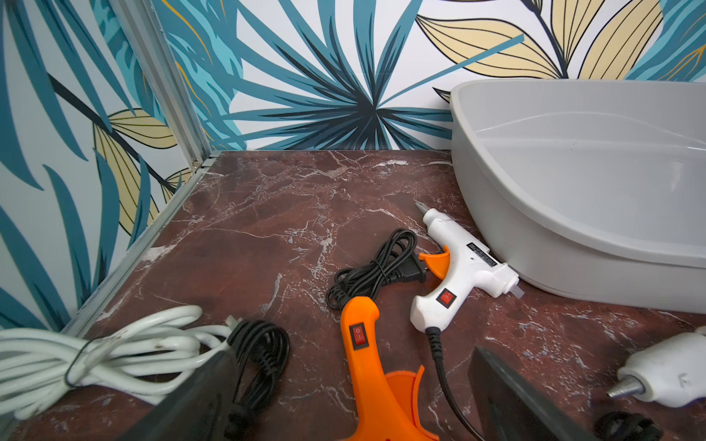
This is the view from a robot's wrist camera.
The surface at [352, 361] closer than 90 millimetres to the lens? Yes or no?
no

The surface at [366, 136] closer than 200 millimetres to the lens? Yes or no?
no

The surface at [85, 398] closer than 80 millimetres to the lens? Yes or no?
no

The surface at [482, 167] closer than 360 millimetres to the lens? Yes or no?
yes

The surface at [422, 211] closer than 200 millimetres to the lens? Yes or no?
no

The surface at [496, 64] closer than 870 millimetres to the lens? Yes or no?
yes

